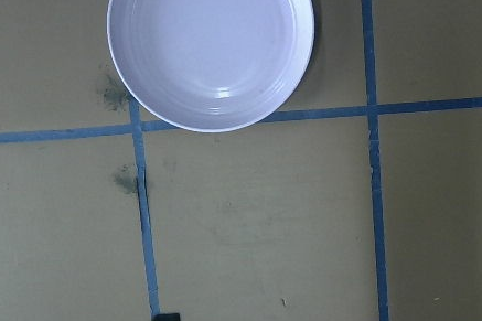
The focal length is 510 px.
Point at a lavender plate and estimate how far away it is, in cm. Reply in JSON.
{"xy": [211, 23], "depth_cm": 50.3}
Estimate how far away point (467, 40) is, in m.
0.492
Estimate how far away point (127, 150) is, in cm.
52.5
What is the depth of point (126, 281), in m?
0.541
